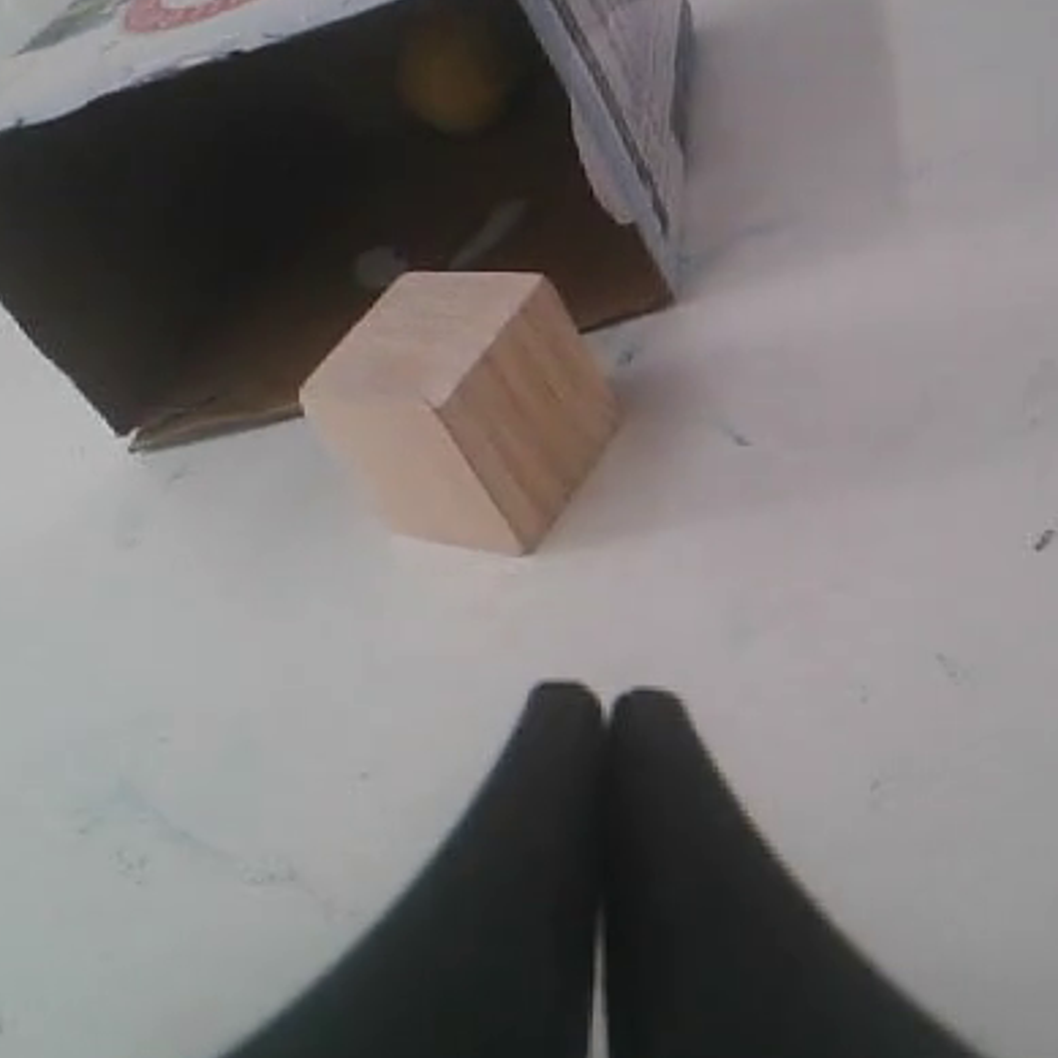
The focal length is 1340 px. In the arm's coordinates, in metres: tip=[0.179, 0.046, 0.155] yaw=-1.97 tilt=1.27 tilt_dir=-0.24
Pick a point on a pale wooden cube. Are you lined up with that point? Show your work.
Pale wooden cube: pixel (466, 406)
Going straight down, the gripper lands: below the picture
Error right in the picture ≈ -0.089 m
Error up in the picture ≈ 0.219 m
Picture right, in the arm's axes = (cos(yaw), sin(yaw)) = (cos(-1.97), sin(-1.97)) = (-0.389, -0.921)
Picture up, in the arm's axes = (-sin(yaw), cos(yaw)) = (0.921, -0.389)
Move = error right · picture right + error up · picture up = -0.089 · (-0.389, -0.921) + 0.219 · (0.921, -0.389) = (0.236, -0.003) m
Target = tip + move = (0.179, 0.046) + (0.236, -0.003) = (0.415, 0.043) m
Distance to move = √(0.236² + (-0.003)²) = 0.236 m
Lined up (within 0.02 m)? 0.236 ≥ 0.02, so no
